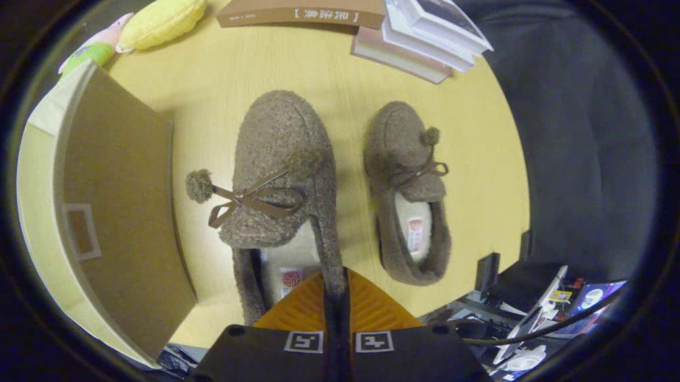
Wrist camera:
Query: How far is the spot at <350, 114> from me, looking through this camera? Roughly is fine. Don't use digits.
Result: eleven inches
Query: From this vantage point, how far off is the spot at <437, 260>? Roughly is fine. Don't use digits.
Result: eight inches
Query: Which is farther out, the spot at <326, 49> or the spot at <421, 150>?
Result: the spot at <326, 49>
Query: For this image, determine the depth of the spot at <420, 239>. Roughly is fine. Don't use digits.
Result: nine inches
